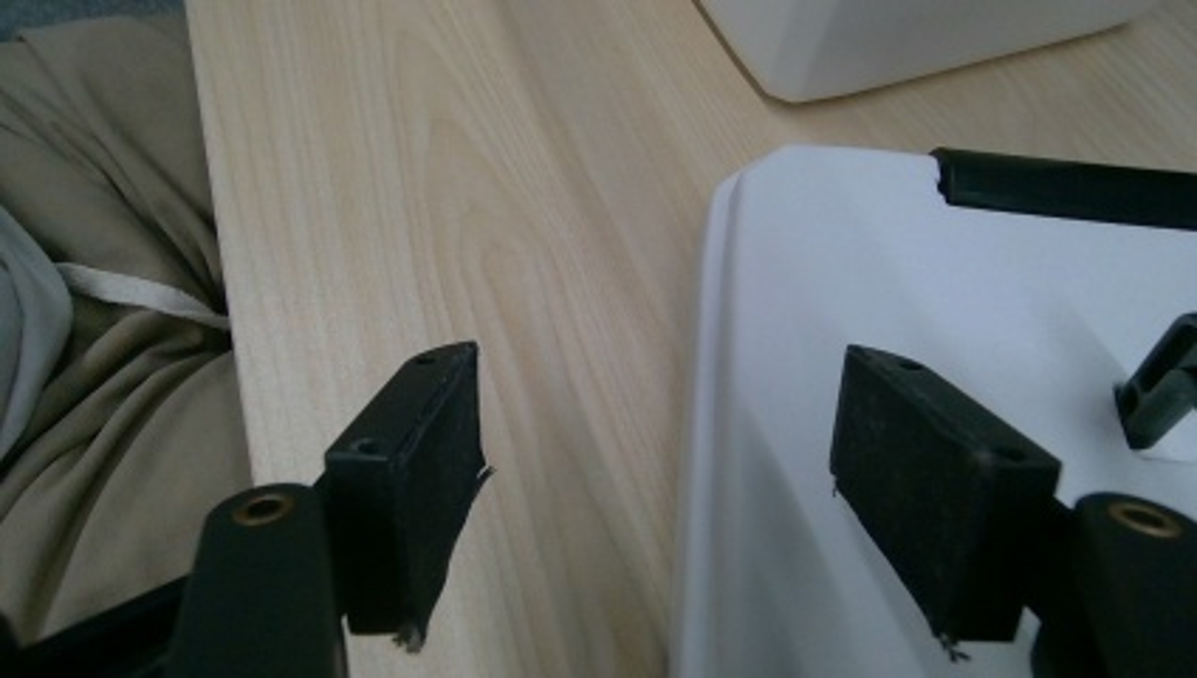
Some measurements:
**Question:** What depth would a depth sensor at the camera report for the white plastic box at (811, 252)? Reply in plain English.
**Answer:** Approximately 146mm.

